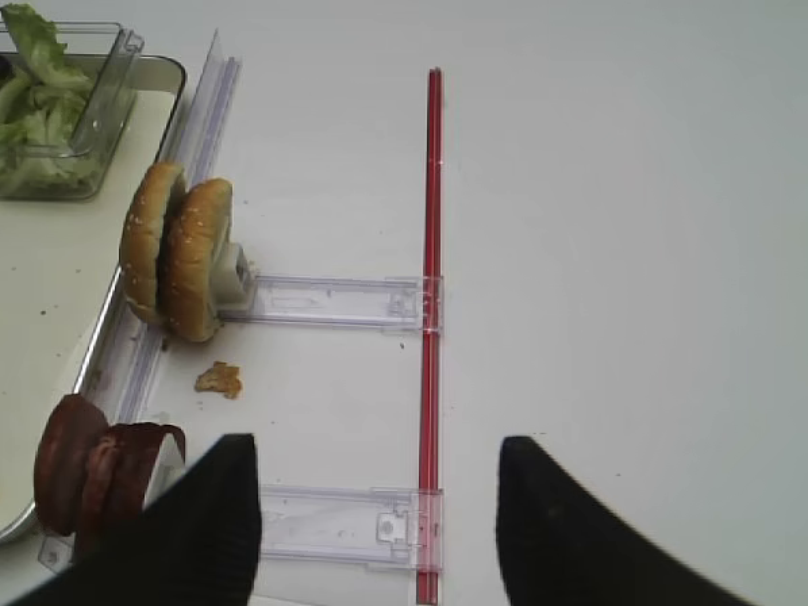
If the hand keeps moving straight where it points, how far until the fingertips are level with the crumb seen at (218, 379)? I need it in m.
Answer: 0.232 meters
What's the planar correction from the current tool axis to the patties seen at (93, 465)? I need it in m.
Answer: 0.120 meters to the left; 0.094 meters down
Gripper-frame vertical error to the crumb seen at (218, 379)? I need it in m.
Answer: 0.102 meters down
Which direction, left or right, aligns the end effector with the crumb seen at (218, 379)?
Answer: left
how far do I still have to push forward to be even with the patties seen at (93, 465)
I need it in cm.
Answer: 13.9 centimeters
